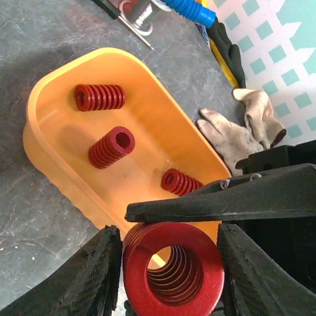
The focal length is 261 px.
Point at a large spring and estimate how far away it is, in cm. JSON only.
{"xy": [174, 263], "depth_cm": 9.9}
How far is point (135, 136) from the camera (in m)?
0.343
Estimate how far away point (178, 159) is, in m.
0.361
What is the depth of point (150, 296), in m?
0.076
